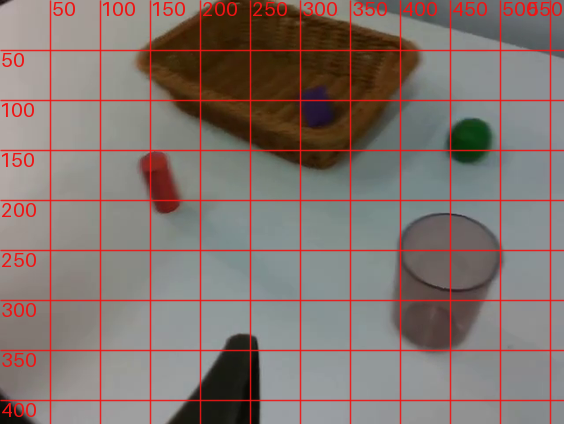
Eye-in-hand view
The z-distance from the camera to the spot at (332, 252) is 50.2 centimetres.
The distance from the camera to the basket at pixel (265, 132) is 56.9 centimetres.
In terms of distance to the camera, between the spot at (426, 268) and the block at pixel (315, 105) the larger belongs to the block at pixel (315, 105).
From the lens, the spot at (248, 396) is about 9.2 centimetres away.
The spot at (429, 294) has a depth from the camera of 36.7 centimetres.
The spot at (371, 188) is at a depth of 55.4 centimetres.
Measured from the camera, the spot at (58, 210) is 56.6 centimetres away.
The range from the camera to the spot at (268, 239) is 51.8 centimetres.
